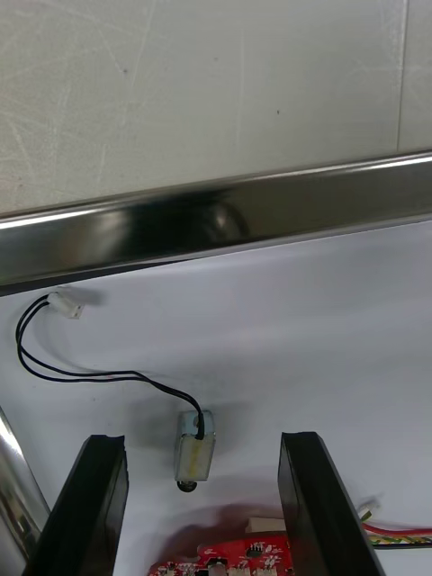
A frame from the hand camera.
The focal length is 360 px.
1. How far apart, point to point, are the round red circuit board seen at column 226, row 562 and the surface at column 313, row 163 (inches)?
approx 5.5 in
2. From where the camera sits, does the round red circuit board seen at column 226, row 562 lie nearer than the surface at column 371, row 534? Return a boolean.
True
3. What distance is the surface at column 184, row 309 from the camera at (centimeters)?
Roughly 10.1 cm.
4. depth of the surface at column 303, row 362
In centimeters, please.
Depth: 11.3 cm.
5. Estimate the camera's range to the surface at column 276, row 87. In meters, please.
The surface at column 276, row 87 sits about 0.083 m away.
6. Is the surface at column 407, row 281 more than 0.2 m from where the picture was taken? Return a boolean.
False
